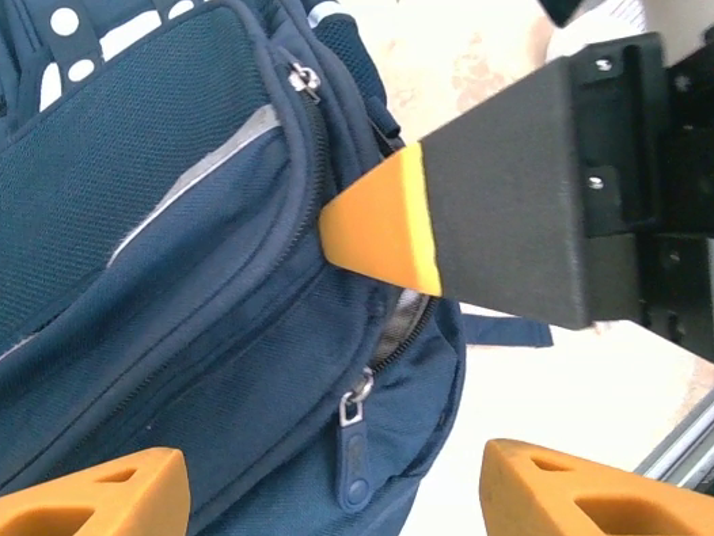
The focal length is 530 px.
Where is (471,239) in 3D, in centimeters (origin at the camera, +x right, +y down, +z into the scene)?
(2.4, -0.6, 11.6)

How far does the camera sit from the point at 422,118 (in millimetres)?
470

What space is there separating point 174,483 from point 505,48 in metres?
0.562

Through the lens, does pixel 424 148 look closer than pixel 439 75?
Yes

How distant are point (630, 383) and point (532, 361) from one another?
9.2cm

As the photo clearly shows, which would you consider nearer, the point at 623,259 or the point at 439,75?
the point at 623,259

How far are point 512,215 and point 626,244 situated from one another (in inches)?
0.87

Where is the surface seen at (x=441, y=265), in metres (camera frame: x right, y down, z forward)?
(0.019, -0.001, 0.121)

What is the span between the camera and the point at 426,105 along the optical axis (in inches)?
18.84

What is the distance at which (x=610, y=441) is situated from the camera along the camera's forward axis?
40.5 cm

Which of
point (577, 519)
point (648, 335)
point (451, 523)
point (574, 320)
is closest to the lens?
point (577, 519)

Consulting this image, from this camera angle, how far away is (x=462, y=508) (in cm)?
34.4

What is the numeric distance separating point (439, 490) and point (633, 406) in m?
0.187

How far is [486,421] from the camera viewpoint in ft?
1.231

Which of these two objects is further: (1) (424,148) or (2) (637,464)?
(2) (637,464)

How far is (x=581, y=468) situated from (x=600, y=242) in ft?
0.151

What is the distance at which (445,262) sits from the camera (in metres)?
0.121

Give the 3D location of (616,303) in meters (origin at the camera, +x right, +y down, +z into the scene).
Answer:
(0.051, 0.007, 0.108)

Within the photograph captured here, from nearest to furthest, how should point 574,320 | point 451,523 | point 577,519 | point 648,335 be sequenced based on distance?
point 577,519 < point 574,320 < point 451,523 < point 648,335

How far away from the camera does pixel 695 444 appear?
43.3 centimetres

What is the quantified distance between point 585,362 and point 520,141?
0.365m

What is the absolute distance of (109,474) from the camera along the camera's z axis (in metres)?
0.078

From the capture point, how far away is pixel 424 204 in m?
0.121
